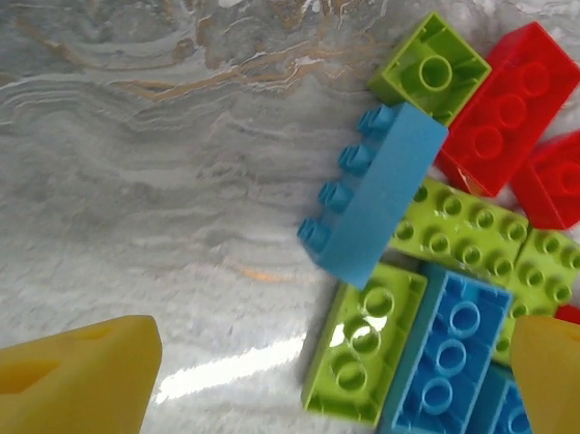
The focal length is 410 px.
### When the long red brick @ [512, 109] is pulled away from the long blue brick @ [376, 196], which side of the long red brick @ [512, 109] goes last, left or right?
left

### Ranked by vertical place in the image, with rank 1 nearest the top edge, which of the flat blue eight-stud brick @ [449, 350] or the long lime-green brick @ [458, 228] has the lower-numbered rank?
the long lime-green brick

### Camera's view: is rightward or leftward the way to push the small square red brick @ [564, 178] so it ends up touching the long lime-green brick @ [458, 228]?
leftward

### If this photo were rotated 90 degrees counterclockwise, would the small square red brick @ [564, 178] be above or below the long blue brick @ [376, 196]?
above

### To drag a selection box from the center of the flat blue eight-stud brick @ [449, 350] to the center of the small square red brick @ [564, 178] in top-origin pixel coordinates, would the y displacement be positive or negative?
negative

